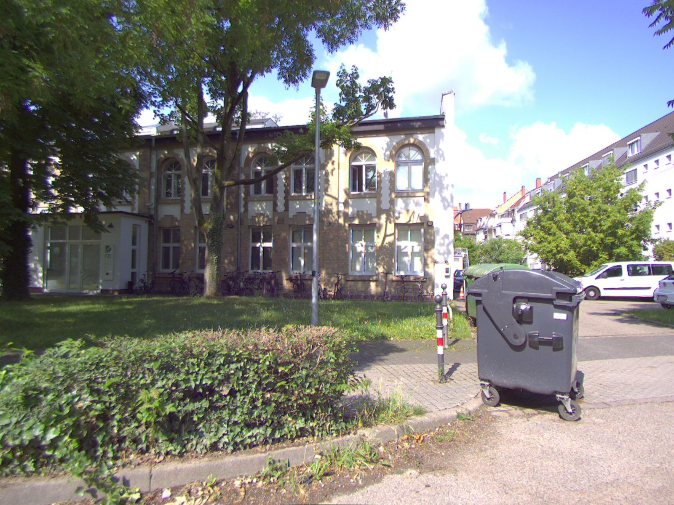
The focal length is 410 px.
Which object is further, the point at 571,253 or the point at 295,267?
the point at 571,253

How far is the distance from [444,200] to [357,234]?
4303 mm

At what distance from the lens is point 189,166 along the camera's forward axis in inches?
837

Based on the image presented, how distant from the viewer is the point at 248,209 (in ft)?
67.5

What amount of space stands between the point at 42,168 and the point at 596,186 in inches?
1305

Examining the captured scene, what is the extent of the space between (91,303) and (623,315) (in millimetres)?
14549

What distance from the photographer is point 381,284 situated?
19.1 m

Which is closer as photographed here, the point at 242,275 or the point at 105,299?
the point at 105,299

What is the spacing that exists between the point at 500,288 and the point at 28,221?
15971 millimetres

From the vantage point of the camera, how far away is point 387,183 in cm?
1916

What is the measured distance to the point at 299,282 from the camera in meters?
17.6

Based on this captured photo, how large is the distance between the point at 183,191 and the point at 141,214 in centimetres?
250

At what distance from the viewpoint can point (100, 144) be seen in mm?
14596

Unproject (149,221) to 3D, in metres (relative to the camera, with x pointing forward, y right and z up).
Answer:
(21.00, -9.58, 1.52)

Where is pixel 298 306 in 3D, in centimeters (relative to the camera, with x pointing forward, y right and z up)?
(1022, -95, -127)

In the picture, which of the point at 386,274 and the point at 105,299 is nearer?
the point at 105,299

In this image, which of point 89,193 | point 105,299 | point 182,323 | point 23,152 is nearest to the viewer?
point 182,323

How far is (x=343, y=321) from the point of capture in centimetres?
836

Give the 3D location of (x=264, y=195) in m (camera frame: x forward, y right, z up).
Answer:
(20.39, -3.56, 2.70)

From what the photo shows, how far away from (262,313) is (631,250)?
2758cm

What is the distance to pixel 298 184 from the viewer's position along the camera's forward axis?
20.5 meters

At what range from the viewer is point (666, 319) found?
1073cm

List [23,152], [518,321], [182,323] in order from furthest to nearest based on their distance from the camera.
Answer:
[23,152], [182,323], [518,321]
